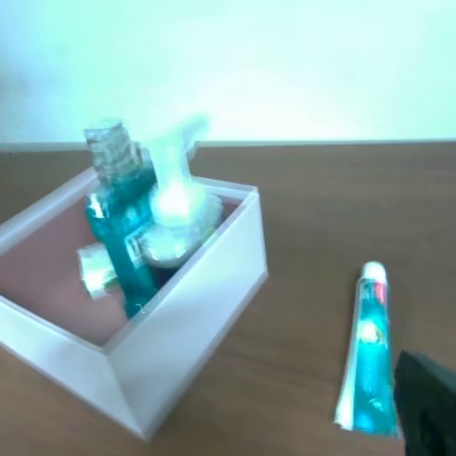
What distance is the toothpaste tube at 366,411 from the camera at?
25.9 cm

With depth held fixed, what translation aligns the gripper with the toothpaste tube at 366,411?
right: 11.8 cm / down: 14.3 cm

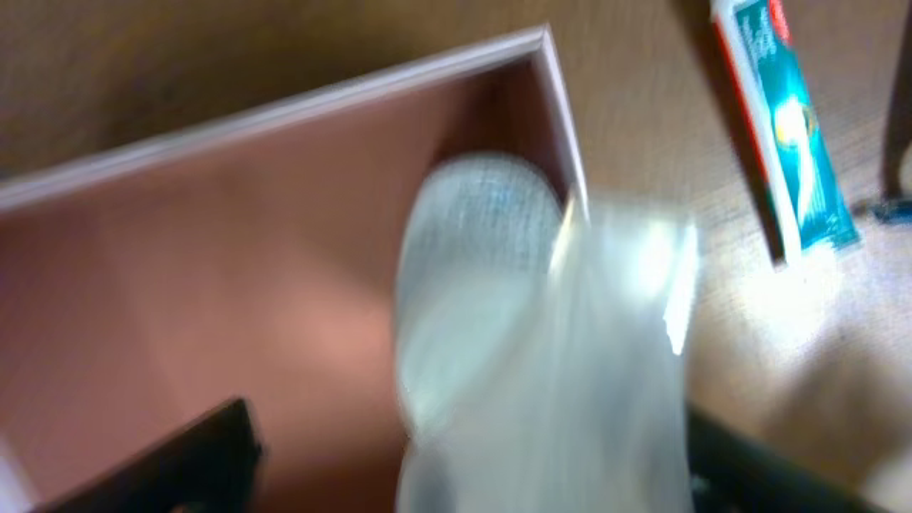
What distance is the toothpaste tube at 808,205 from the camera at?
20.2 cm

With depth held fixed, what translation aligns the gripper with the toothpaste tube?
right: 15.5 cm / up: 0.4 cm

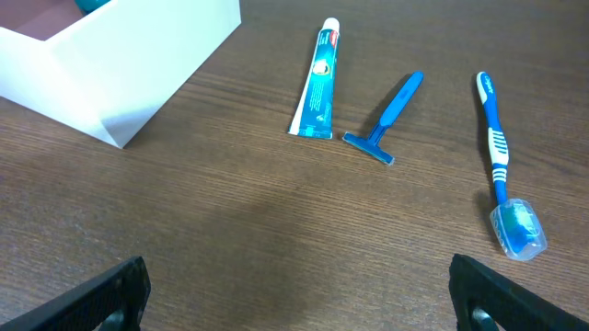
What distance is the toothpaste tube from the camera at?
24.2 cm

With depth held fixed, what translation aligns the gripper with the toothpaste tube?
right: 1.5 cm / up: 0.3 cm

